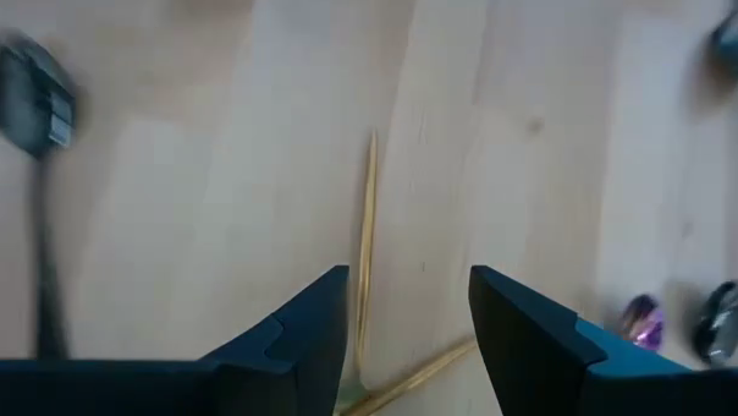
Does the dark spoon at (31, 104) lie farther from the camera than the spot at pixel (672, 313)?
nope

What's the camera-distance offset of the gold forks at (367, 269) beyond the spot at pixel (324, 321)?
about 0.143 meters

How far back from the lens is the spot at pixel (587, 260)?
about 0.238 meters

What depth would a depth sensor at the camera report for the spot at pixel (488, 260)?
about 0.228 meters

